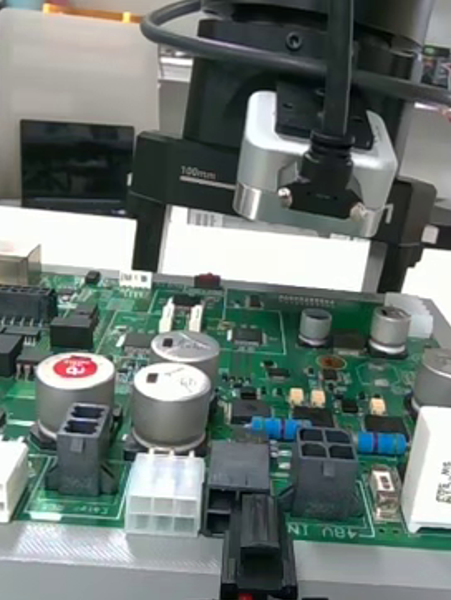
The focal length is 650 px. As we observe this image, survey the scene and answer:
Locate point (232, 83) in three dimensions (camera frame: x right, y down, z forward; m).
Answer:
(0.003, -0.074, 0.227)

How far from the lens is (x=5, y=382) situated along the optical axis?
18.8cm

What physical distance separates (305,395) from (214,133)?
0.10m

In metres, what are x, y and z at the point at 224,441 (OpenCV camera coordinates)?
(0.000, 0.032, 0.144)

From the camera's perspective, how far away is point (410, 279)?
0.77 m

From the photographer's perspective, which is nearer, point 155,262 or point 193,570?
point 193,570

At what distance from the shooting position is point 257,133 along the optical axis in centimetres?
17.1

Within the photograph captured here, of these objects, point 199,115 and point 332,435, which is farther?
point 199,115

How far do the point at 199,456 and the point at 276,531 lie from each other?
0.148 feet

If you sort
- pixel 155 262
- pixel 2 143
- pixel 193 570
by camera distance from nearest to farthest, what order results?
pixel 193 570 → pixel 155 262 → pixel 2 143

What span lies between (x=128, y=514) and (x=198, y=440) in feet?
0.11

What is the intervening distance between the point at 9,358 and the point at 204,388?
0.07 meters

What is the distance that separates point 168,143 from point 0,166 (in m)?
1.67

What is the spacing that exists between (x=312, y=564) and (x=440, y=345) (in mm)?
121

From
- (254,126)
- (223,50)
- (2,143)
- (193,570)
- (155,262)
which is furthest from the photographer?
(2,143)

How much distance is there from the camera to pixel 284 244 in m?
0.83

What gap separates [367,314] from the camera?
250 mm

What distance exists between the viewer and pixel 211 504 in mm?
132

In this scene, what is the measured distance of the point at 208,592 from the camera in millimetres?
120

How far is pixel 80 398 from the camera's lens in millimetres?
156

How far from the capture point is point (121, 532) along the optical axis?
0.425 feet

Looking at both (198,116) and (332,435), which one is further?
(198,116)

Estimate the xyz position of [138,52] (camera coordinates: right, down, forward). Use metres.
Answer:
(-0.230, -0.663, 1.783)
